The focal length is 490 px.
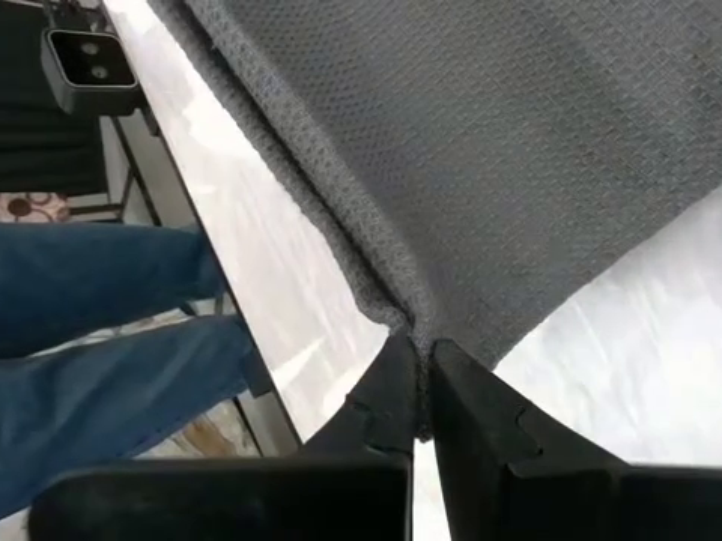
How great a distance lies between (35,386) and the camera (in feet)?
2.21

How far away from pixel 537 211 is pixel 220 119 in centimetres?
20.0

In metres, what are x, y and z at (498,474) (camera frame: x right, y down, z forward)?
(0.017, 0.026, 0.060)

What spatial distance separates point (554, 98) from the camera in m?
0.14

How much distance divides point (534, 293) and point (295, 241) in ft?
0.48

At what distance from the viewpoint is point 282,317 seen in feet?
0.92

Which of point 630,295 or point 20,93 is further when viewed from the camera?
point 20,93

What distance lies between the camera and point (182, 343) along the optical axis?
825mm

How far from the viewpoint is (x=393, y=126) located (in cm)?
15.2

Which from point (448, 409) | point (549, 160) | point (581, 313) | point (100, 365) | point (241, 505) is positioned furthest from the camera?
point (100, 365)

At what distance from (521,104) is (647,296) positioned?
0.07 m

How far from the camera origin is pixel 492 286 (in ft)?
0.46

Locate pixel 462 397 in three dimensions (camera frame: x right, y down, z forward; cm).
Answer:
(1.6, 2.0, 7.6)

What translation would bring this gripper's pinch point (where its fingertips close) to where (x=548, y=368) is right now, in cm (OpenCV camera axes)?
(5.5, 1.8, 7.0)

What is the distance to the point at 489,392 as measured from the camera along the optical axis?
7.6 centimetres

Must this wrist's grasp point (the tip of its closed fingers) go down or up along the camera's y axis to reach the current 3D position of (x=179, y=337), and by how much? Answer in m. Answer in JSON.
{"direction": "down", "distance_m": 0.093}

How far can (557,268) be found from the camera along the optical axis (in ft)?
0.46

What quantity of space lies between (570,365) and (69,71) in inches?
12.81

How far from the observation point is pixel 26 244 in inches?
26.92

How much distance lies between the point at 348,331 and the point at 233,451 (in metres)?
1.66

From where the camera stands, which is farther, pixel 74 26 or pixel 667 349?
pixel 74 26

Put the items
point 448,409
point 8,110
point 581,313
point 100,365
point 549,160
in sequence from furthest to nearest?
point 8,110 > point 100,365 > point 581,313 > point 549,160 > point 448,409

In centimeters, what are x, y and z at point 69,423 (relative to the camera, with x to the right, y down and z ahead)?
(-40.7, 21.4, 69.4)

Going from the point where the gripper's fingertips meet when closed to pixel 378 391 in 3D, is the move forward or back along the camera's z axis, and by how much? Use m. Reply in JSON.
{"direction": "back", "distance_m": 0.032}

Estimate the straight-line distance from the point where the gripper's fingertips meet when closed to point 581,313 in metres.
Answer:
0.08

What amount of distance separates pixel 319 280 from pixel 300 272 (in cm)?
1.5

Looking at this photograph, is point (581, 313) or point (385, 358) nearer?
point (385, 358)
